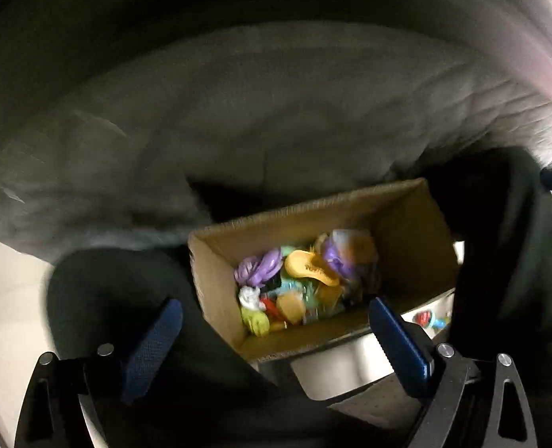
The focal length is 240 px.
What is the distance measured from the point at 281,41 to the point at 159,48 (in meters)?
0.047

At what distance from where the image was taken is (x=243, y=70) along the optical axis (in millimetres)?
90

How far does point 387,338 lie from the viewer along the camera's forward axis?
0.292 feet

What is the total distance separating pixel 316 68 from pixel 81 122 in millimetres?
113

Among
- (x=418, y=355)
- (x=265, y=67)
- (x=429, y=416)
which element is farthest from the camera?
(x=265, y=67)

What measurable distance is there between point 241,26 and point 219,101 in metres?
0.045

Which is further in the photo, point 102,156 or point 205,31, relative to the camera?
point 102,156

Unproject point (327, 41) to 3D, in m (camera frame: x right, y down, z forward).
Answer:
(0.021, -0.077, 0.080)

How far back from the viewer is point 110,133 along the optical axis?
0.097 meters

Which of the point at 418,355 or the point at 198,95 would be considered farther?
the point at 198,95

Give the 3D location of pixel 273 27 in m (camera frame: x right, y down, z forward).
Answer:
(-0.001, -0.073, 0.069)

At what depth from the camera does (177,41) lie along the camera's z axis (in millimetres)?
64

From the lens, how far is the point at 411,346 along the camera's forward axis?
0.069 meters

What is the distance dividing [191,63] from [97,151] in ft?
0.241

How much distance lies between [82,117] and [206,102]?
0.061 m

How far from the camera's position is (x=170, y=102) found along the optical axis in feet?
0.311

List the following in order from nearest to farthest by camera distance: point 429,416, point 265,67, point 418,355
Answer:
1. point 429,416
2. point 418,355
3. point 265,67

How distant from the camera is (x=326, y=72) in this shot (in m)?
0.101

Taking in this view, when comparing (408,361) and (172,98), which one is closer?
(408,361)

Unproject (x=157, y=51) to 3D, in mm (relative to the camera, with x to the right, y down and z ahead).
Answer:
(-43, -63, 65)

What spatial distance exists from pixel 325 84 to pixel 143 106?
8.9 cm

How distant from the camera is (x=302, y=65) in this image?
0.308 feet

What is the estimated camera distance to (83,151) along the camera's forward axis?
0.097 metres
